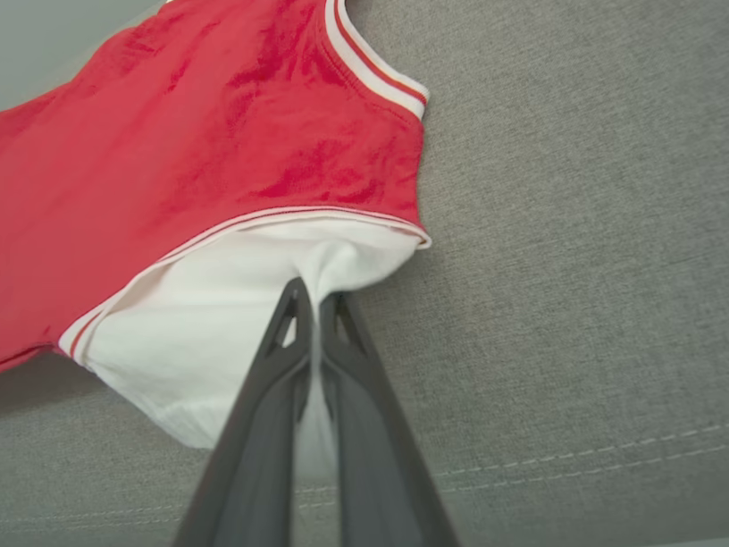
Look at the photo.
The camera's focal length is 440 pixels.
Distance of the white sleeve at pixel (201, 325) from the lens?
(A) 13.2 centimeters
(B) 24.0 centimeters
A
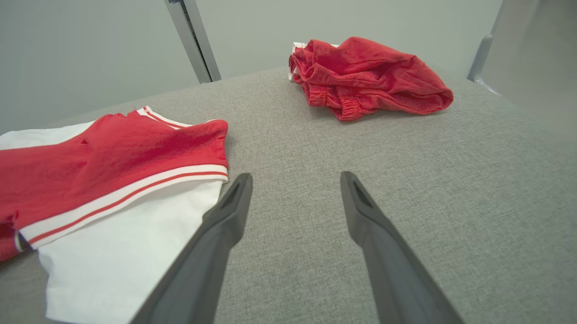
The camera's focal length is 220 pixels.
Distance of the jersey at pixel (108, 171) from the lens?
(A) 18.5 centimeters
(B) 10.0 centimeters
A
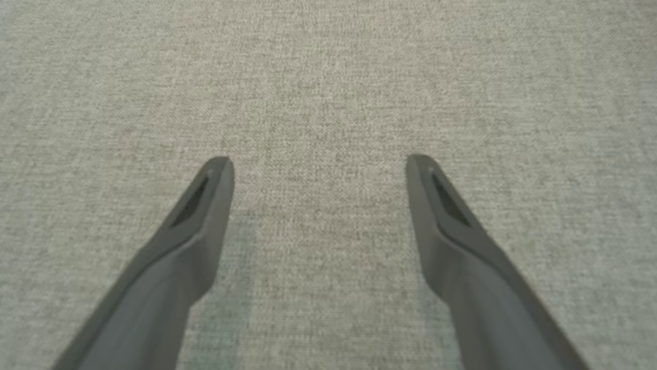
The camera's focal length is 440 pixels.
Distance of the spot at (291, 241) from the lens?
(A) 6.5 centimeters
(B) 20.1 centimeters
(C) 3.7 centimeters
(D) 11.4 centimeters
D
